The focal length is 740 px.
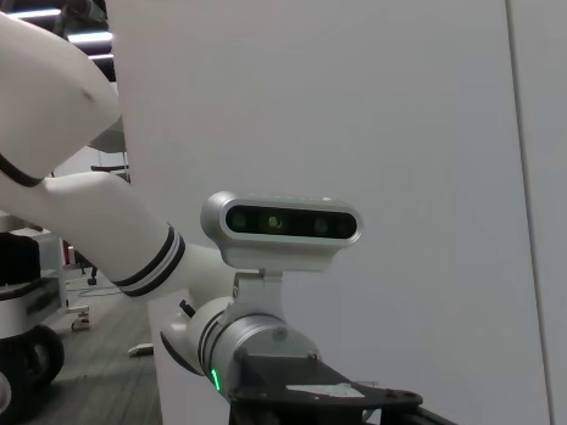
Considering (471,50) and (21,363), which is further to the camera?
(21,363)

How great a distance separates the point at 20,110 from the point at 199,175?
33.4cm

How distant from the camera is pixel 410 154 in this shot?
2.718 feet

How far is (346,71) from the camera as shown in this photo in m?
0.823

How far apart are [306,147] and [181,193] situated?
0.148 metres

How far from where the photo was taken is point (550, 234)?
0.849m

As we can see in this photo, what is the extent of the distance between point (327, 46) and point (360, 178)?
5.90 inches

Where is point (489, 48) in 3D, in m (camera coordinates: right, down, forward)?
(0.231, -0.184, 0.827)

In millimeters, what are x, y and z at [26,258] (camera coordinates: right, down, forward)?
(-918, 167, 2691)

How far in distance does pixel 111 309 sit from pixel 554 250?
156.57 inches

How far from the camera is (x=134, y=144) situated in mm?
819

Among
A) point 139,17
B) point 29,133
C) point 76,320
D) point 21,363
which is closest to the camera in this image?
point 29,133

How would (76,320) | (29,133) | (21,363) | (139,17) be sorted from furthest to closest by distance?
1. (76,320)
2. (21,363)
3. (139,17)
4. (29,133)

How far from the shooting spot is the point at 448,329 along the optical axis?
84.1cm

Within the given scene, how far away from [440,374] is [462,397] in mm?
38

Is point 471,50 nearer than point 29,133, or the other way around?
point 29,133

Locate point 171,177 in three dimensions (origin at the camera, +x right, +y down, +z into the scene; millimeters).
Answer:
(-123, -39, 820)

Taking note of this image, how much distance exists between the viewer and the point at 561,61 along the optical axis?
83.7 cm

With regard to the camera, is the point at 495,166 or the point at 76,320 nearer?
the point at 495,166

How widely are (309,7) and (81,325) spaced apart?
3479mm

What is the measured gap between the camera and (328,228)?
1.668ft

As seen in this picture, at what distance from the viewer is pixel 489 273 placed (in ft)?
2.763

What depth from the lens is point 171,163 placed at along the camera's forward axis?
820mm
